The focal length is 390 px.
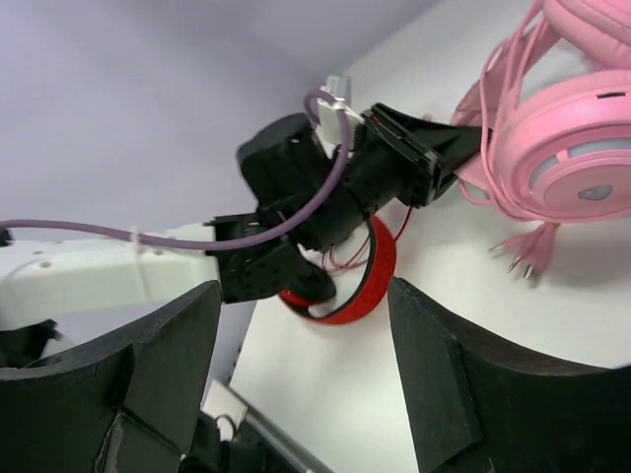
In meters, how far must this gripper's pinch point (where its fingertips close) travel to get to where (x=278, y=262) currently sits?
0.186

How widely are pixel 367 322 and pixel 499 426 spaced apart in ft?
1.385

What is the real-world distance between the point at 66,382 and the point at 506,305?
34.1 cm

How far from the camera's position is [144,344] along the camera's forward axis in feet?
0.286

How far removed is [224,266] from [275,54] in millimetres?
709

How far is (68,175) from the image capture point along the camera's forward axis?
26.79 inches

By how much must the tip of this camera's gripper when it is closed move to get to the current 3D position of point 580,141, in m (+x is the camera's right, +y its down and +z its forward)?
(0.142, -0.070, 0.051)

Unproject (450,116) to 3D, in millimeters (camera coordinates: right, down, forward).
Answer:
(168, -155, 492)

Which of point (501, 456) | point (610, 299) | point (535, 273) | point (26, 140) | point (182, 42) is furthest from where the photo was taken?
point (182, 42)

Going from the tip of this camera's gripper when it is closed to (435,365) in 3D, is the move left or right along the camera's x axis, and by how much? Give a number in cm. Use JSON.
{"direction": "right", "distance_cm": 3.3}

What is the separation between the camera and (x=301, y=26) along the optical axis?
79.5 cm

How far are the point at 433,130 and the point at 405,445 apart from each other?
0.983 feet

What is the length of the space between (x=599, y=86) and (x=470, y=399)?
0.638 feet

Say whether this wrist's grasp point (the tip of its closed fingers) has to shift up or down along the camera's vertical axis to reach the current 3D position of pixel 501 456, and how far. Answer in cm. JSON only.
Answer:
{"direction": "down", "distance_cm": 1.7}

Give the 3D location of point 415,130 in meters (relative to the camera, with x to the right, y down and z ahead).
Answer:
(0.094, -0.104, 0.373)

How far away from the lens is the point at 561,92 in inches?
7.93

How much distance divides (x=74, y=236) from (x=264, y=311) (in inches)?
14.11

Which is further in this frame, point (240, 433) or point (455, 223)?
point (240, 433)

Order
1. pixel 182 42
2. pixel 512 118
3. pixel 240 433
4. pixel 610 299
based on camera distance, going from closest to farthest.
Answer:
pixel 512 118, pixel 610 299, pixel 240 433, pixel 182 42

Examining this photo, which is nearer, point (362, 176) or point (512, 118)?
point (512, 118)

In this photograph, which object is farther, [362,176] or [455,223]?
[455,223]

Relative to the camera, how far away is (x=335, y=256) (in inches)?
23.21

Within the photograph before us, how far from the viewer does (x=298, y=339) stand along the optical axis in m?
0.590

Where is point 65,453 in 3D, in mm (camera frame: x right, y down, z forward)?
(-41, 35, 62)

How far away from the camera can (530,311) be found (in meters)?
0.313

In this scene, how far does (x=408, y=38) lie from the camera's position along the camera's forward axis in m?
0.664

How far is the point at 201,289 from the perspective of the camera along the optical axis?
13.5 centimetres
